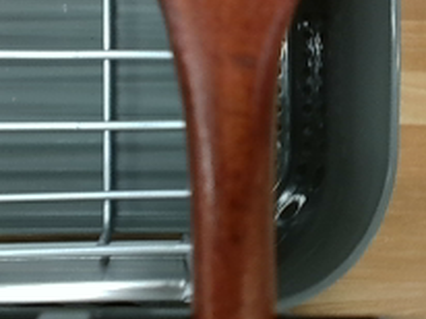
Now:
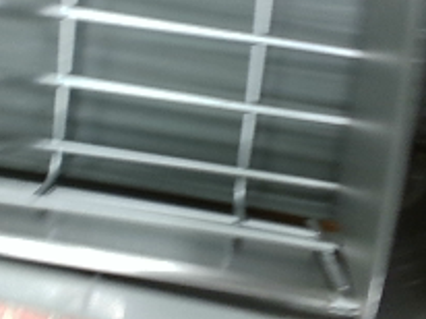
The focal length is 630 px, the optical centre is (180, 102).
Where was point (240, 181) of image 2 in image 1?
[105, 204]
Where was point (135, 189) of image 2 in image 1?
out of view
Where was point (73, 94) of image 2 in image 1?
out of view
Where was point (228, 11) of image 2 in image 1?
[73, 36]
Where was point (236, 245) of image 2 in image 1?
[92, 258]
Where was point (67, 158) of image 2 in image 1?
out of view
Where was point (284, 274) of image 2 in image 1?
[135, 270]
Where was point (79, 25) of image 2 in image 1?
out of view
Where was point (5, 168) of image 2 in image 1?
out of view
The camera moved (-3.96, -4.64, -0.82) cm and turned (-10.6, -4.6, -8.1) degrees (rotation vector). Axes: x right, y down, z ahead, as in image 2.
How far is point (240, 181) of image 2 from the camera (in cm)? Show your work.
Match in image 1: (105, 204)
Lens distortion: small
Without the rotation = (105, 204) rotated by (10.6, 4.6, 8.1) degrees = (151, 79)
Shift in y = 79 − 181 = -102 px
Pixels from centre = 79 − 102 = -23 px
Depth = (focal length × move down − pixels from centre × move ahead) / shift = (630 × (-4.64) − (-23) × (-0.82)) / (-102) = (-2923.2 − 18.86) / (-102) = -2942.06 / (-102) = 28.8 cm
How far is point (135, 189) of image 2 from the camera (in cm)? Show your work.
Match in image 1: out of view, so can't triangulate
Depth by eye ≈ 30.0 cm
